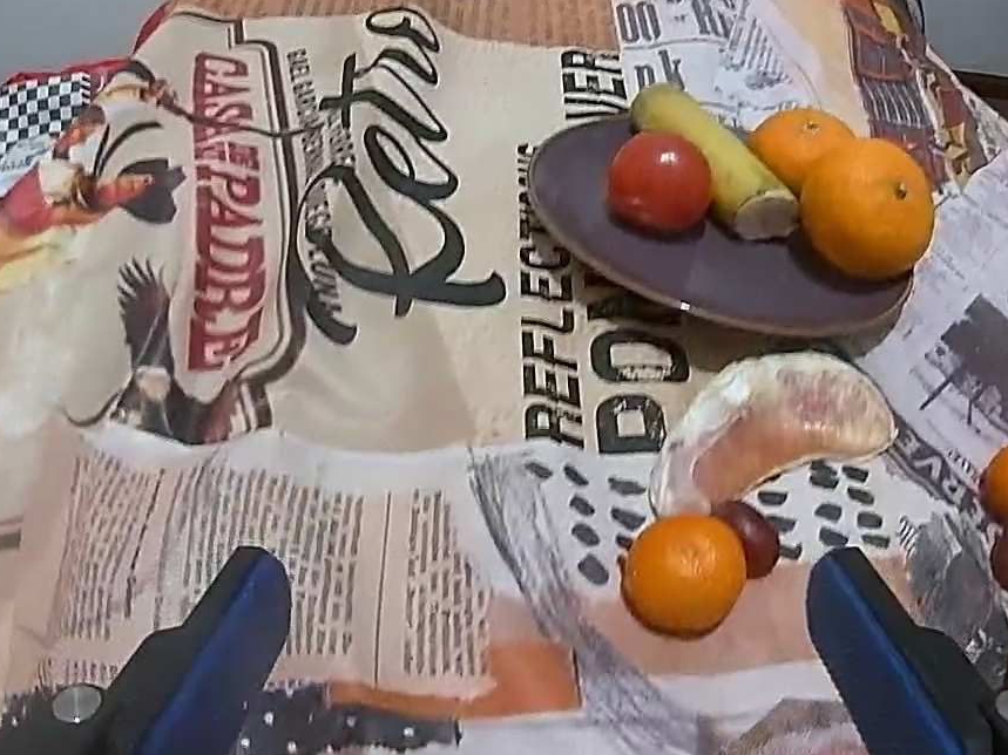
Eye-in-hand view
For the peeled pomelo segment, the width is 4 cm.
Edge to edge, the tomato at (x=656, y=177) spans 5 cm.
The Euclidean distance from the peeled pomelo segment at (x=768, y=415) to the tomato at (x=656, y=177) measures 12 cm.
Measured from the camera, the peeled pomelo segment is 26 cm away.
